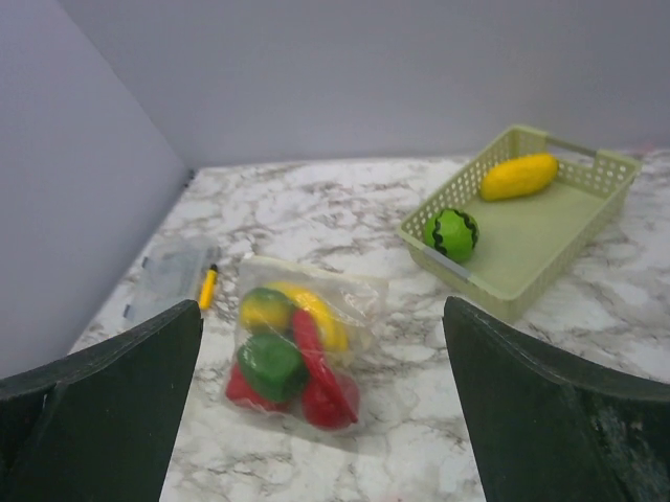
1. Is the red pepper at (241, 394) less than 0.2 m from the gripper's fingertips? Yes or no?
No
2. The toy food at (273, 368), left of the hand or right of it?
Left
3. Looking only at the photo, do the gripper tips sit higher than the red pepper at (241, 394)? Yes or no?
Yes
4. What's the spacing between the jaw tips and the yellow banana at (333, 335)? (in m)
0.397 m
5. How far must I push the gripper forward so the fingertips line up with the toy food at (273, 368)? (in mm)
136 mm
